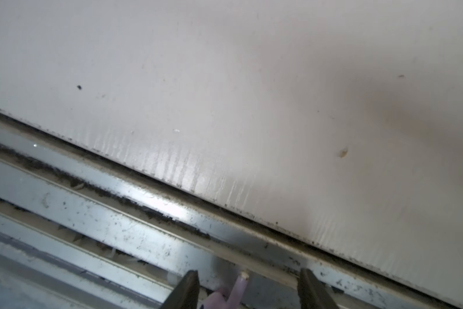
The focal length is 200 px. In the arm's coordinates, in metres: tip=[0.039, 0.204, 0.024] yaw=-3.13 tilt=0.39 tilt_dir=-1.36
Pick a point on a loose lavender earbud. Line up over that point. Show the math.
Loose lavender earbud: pixel (222, 304)
Going straight down, the gripper lands at: (249, 259)
Gap right in the image ≈ -0.015 m
Gap up in the image ≈ -0.021 m
Image right, in the arm's axes = (cos(yaw), sin(yaw)) = (cos(-3.13), sin(-3.13)) = (-1.000, -0.012)
Image up, in the arm's axes = (-sin(yaw), cos(yaw)) = (0.012, -1.000)
Move = gap right × image right + gap up × image up = -0.015 × (-1.000, -0.012) + (-0.021) × (0.012, -1.000) = (0.015, 0.021) m
New position = tip + move = (0.039, 0.204) + (0.015, 0.021) = (0.054, 0.225) m
Distance to move = √(0.015² + 0.021²) = 0.026 m
Already lined up (within 0.02 m)? 0.026 ≥ 0.02, so no
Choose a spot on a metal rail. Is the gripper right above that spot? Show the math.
Metal rail: pixel (114, 216)
Going straight down, the gripper lands at: (249, 259)
Gap right in the image ≈ -0.079 m
Gap up in the image ≈ 0.023 m
Image right, in the arm's axes = (cos(yaw), sin(yaw)) = (cos(-3.13), sin(-3.13)) = (-1.000, -0.012)
Image up, in the arm's axes = (-sin(yaw), cos(yaw)) = (0.012, -1.000)
Move = gap right × image right + gap up × image up = -0.079 × (-1.000, -0.012) + 0.023 × (0.012, -1.000) = (0.079, -0.022) m
New position = tip + move = (0.039, 0.204) + (0.079, -0.022) = (0.118, 0.182) m
Distance to move = √(0.079² + (-0.022)²) = 0.082 m
Lined up (within 0.02 m)? 0.082 ≥ 0.02, so no
